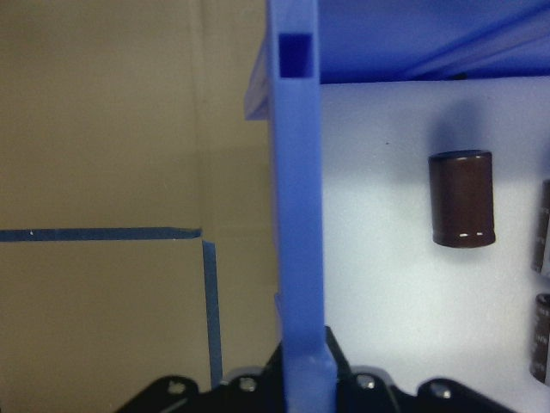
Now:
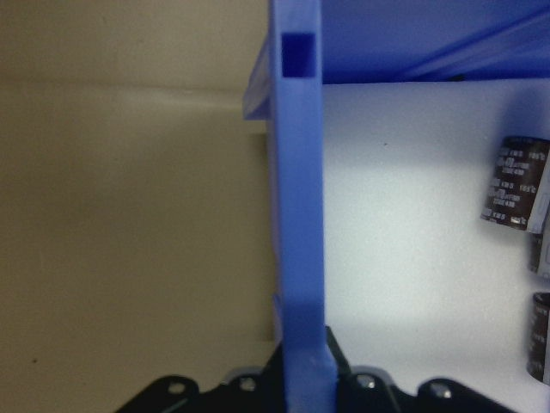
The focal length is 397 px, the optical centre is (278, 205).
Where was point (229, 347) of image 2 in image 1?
[150, 142]
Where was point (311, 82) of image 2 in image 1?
moved
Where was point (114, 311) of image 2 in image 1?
[44, 114]
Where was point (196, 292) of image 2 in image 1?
[115, 90]
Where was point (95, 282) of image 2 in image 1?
[25, 87]
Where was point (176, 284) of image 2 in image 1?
[96, 83]
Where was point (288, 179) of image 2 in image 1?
moved
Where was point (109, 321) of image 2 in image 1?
[40, 123]
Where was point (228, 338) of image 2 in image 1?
[149, 134]
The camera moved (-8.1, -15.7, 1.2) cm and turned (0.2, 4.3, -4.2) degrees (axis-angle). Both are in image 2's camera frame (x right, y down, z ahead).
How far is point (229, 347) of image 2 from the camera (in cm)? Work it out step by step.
Same point in image 1: (150, 142)
Lens distortion: small
Corrected for the turn = (150, 142) rotated by (-0.2, -4.3, 4.2) degrees = (121, 131)
Disparity in y = 131 − 347 = -216 px
Pixels from centre = 131 − 205 = -74 px
Depth = (focal length × move down − pixels from centre × move ahead) / disparity = (397 × (-15.7) − (-74) × 1.2) / (-216) = (-6232.9 − (-88.8)) / (-216) = -6144.1 / (-216) = 28.4 cm
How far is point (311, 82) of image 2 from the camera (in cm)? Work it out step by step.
Same point in image 1: it moved, so can't triangulate
Estimated depth ≈ 10.0 cm
